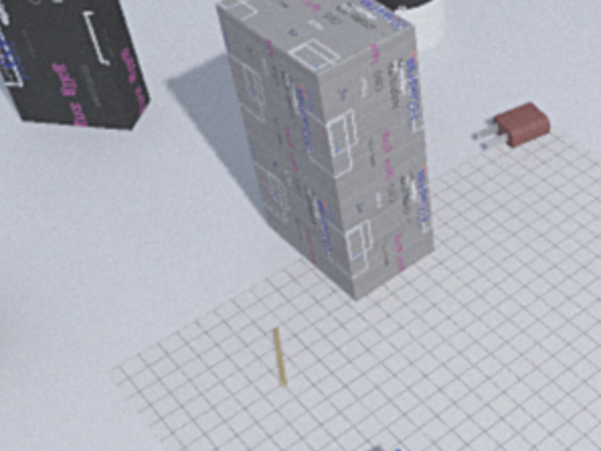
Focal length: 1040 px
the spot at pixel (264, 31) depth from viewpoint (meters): 0.55
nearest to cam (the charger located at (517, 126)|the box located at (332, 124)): box
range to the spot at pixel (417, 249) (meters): 0.64
